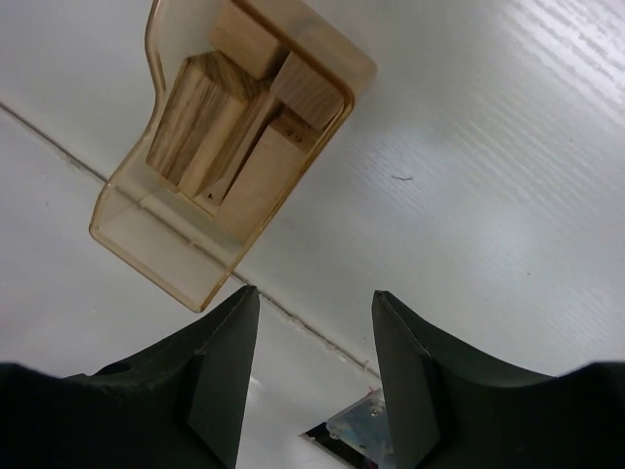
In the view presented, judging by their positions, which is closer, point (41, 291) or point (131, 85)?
point (131, 85)

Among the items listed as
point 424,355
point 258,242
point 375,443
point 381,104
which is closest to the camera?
point 424,355

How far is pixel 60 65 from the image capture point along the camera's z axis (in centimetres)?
23.6

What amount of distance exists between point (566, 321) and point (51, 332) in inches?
19.07

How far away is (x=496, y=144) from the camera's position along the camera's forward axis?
0.598 ft

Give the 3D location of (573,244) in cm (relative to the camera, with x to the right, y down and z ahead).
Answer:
(13.1, 0.3, 19.6)

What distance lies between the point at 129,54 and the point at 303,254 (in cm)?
15.6

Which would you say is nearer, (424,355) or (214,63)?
(424,355)

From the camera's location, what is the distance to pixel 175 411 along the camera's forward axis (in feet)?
0.21

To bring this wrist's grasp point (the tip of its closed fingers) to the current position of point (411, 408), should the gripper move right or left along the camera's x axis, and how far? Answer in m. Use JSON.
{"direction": "right", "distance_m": 0.023}

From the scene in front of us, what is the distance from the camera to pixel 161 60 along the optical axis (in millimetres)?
154

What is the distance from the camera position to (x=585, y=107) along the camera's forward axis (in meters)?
0.16

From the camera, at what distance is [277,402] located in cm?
35.2

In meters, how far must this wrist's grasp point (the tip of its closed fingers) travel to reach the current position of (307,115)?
0.08

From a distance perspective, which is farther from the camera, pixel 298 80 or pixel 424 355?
pixel 298 80

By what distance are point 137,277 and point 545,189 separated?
0.30 metres

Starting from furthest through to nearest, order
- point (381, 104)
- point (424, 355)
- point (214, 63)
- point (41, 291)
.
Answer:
point (41, 291), point (381, 104), point (214, 63), point (424, 355)

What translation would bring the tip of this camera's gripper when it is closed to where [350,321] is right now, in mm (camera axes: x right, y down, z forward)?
(25, 38, 127)

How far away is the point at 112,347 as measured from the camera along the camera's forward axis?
394 millimetres

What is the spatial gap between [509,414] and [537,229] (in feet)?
0.58

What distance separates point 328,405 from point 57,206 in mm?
276

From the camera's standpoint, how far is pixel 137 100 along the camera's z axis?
0.761 ft

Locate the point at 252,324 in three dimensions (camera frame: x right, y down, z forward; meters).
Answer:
(-0.024, 0.030, 0.134)

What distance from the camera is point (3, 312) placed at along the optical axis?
426 mm

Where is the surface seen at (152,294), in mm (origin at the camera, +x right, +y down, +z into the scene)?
(-142, 47, 324)

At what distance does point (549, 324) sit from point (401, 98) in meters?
0.16

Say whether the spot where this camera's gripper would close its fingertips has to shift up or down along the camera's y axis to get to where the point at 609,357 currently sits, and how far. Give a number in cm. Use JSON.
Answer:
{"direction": "down", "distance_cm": 4.8}
